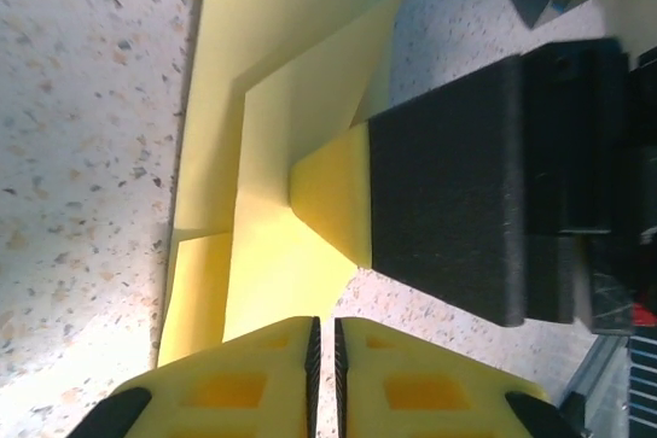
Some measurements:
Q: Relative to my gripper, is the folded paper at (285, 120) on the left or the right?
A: For the folded paper at (285, 120), it's left.
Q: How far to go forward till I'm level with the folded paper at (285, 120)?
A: Close to 7.3 centimeters.
